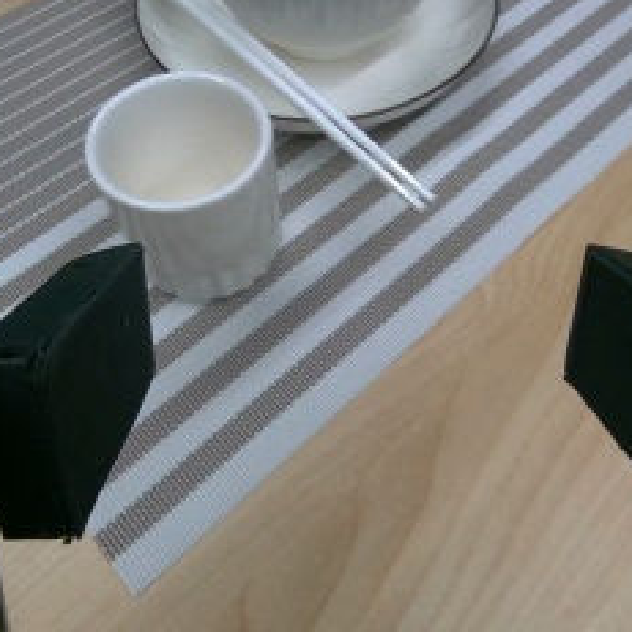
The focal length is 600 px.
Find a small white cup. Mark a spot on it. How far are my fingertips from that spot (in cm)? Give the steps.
Where the fingertips would meet: pixel (352, 278), depth ≈ 10.8 cm
Small white cup: pixel (179, 146), depth ≈ 23.8 cm
Forward = object depth - fingertip depth = 23.8 - 10.8 = 13.0 cm
Right of the fingertips ≈ -6.3 cm
Down from the fingertips ≈ -5.9 cm
Total distance = √(forward² + right² + down²) = √(13.0² + (-6.3)² + (-5.9)²) = 15.6 cm
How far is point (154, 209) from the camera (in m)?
0.19
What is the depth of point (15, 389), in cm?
7.0
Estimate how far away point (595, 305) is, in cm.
9.9
